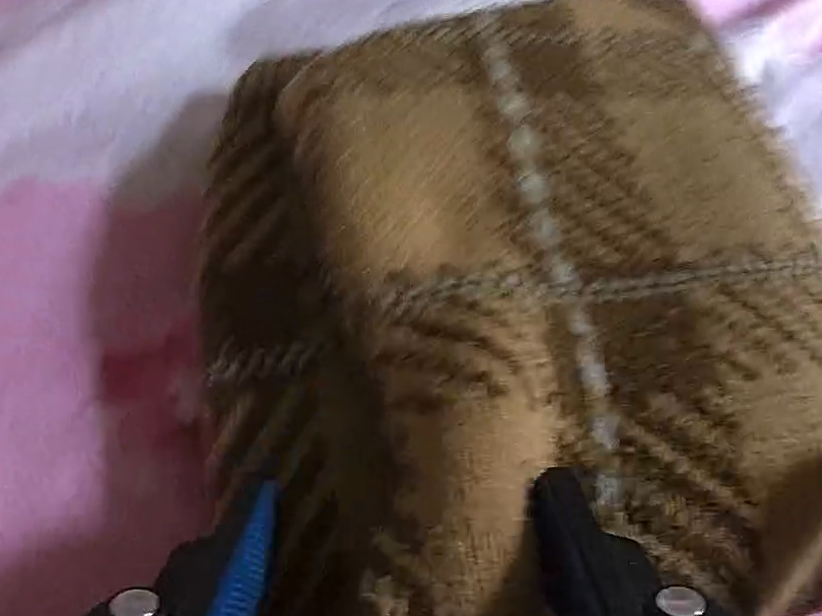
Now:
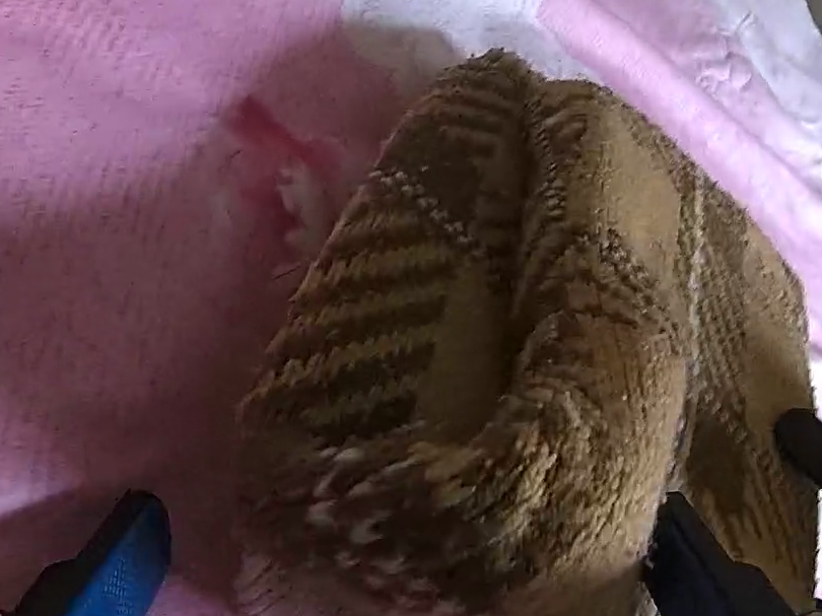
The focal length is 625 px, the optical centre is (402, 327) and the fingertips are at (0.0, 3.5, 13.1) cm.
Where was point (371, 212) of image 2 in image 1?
[220, 425]
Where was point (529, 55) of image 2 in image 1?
[274, 37]
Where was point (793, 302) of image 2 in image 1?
[679, 36]
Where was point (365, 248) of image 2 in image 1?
[233, 465]
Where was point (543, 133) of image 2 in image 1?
[300, 175]
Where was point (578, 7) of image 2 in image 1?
out of view
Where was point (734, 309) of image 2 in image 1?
[602, 141]
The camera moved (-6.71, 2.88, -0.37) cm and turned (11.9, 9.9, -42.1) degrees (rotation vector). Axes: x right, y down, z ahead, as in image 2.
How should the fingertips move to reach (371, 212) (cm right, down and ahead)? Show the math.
Match in image 1: (220, 425)
Lens distortion: small
Without the rotation = (220, 425) rotated by (-11.9, -9.9, 42.1) degrees = (27, 356)
Parallax in x = 27 - 371 = -344 px
Pixels from centre = 27 - 402 = -375 px
Depth = (focal length · move right - pixels from centre · move ahead) / parallax = (625 · (-6.71) - (-375) · (-0.37)) / (-344) = (-4193.75 - 138.75) / (-344) = -4332.5 / (-344) = 12.6 cm
Right of the camera = (x - centre x) · depth / focal length = (371 - 402) · 12.6 / 625 = -0.6 cm
Down from the camera = (y - centre y) · depth / focal length = (212 - 327) · 12.6 / 625 = -2.3 cm
From the fingertips = (right, down, depth) - fingertips = (-0.6, -2.3, 12.6) - (0.0, 3.5, 13.1) = (-0.6, -5.8, -0.5) cm
Between the fingers? no
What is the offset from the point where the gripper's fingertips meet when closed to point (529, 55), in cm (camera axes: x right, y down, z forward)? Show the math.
Match in image 1: (274, 37)
Lens distortion: significant, but it mostly cancels in the depth
Without the rotation = (274, 37) rotated by (-11.9, -9.9, 42.1) degrees = (356, 123)
Parallax in x = 356 - 529 = -173 px
Pixels from centre = 356 - 402 = -46 px
Depth = (focal length · move right - pixels from centre · move ahead) / parallax = (625 · (-6.71) - (-46) · (-0.37)) / (-173) = (-4193.75 - 17.02) / (-173) = -4210.77 / (-173) = 24.3 cm
Right of the camera ≈ 5.4 cm
Down from the camera ≈ -11.5 cm
From the fingertips = (right, down, depth) - fingertips = (5.4, -11.5, 24.3) - (0.0, 3.5, 13.1) = (5.4, -15.0, 11.2) cm
Between the fingers? no
